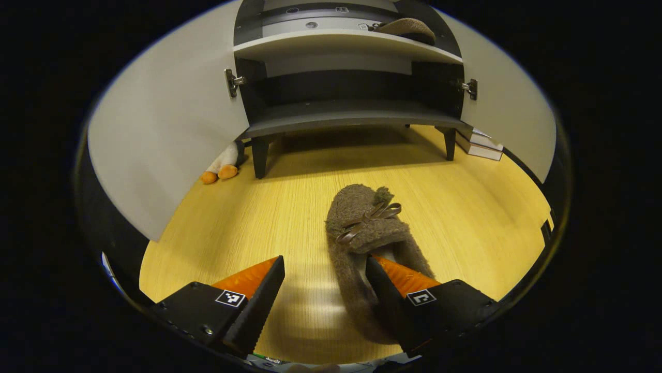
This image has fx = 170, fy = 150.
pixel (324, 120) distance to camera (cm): 26
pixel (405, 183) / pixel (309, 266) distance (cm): 23
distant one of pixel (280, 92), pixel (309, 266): pixel (280, 92)
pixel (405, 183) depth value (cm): 29
